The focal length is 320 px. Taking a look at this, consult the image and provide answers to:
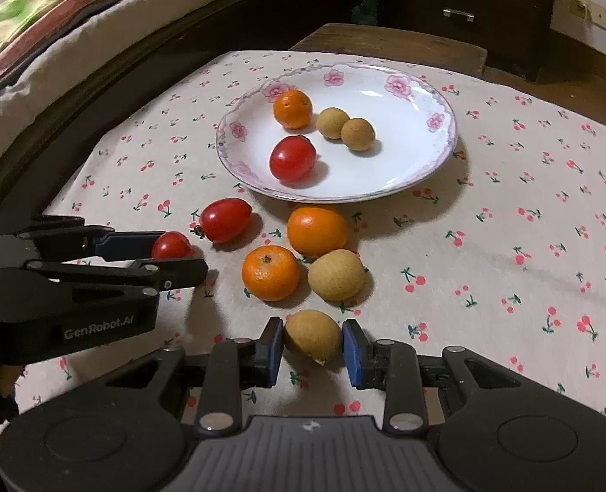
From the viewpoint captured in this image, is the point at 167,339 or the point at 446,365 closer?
the point at 446,365

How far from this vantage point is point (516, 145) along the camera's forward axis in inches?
9.06

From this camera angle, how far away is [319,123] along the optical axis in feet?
0.806

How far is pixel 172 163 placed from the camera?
28.1cm

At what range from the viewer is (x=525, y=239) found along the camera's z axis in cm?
18.2

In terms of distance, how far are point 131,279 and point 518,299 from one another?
215mm

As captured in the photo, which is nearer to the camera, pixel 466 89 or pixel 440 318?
pixel 440 318

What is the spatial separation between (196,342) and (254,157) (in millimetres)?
146

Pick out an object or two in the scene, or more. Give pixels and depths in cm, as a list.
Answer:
- tan longan (313,335): 13.4 cm

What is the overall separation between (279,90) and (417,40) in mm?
278

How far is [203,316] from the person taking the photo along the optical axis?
0.194 metres

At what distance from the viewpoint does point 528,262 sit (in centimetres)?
17.3

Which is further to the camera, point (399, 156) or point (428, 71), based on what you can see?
point (428, 71)

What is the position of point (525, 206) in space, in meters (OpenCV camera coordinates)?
(0.163, -0.030, 0.196)

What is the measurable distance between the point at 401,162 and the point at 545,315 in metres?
0.148

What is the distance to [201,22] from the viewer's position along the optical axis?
0.390 m

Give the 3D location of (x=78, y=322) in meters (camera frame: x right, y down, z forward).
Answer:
(-0.085, 0.028, 0.098)

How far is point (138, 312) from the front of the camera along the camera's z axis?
0.127m
